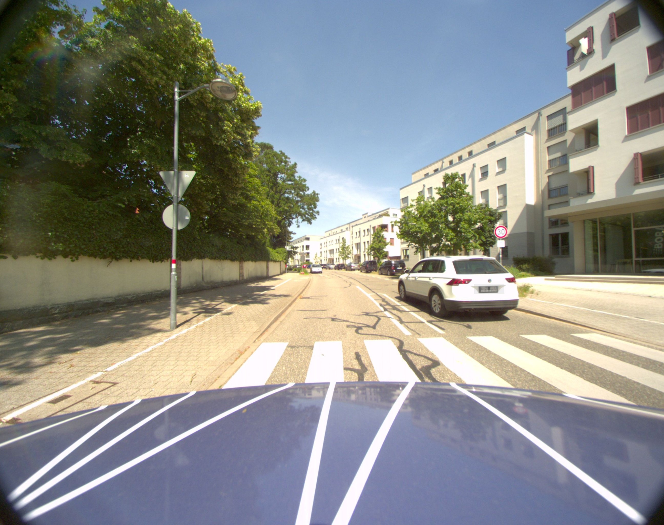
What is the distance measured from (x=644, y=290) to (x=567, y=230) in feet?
49.1

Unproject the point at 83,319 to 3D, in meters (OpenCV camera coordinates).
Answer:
(-6.86, 1.50, 6.40)

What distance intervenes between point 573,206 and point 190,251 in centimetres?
2269

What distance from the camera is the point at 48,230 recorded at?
5570 mm

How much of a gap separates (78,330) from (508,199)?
106 feet

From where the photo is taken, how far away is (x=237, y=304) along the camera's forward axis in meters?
8.63

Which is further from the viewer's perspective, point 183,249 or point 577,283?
point 577,283

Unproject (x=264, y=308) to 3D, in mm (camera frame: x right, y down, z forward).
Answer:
(-2405, 1504, 8178)

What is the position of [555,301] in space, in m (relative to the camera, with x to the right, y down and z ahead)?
(7.95, 1.30, 8.35)

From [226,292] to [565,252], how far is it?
28.8 m

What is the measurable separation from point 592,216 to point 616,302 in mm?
10204

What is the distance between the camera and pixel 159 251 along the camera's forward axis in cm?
853

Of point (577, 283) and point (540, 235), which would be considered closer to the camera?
point (577, 283)

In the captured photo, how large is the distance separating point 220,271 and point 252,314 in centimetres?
687

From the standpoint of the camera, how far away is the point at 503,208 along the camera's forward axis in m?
25.0

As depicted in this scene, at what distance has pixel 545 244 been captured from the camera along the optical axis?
75.0 ft

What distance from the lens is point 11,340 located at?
5.00m

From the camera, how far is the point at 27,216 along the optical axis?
205 inches

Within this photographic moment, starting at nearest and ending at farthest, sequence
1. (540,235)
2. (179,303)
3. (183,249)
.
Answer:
(179,303), (183,249), (540,235)

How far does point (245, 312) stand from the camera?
735cm

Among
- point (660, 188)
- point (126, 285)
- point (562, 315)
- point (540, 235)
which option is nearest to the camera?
point (562, 315)

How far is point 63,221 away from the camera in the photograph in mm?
5777

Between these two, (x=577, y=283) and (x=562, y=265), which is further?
(x=562, y=265)
